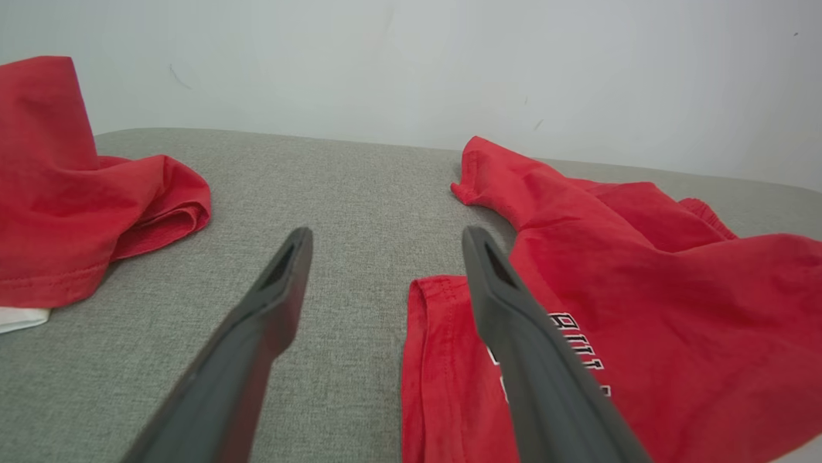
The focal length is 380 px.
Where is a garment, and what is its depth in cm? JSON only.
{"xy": [20, 210], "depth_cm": 19.2}
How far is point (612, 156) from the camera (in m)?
0.627
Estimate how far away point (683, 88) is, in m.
0.577
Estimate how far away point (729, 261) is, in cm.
19.2
